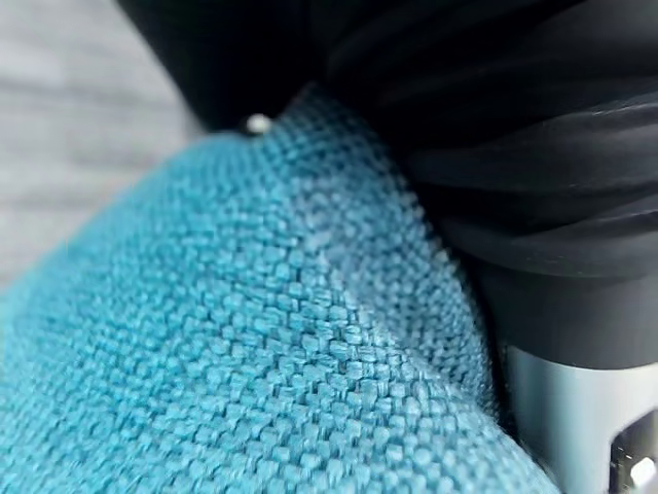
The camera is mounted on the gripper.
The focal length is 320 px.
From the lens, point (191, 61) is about 10 centimeters away.
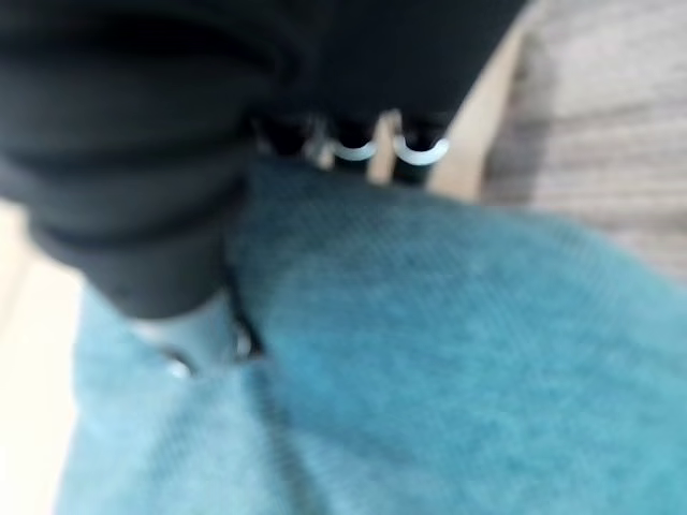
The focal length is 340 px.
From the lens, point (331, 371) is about 11 centimeters away.
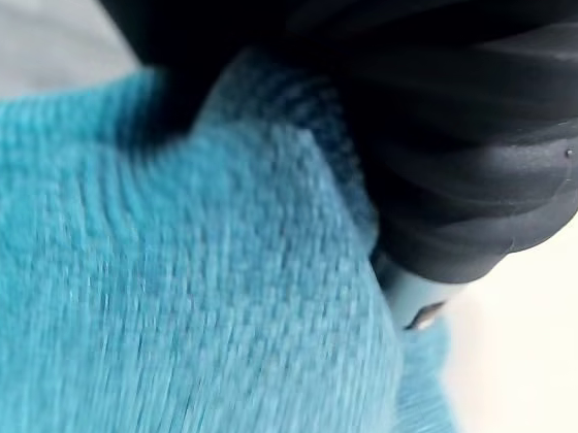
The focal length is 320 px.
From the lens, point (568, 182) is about 7 centimeters away.
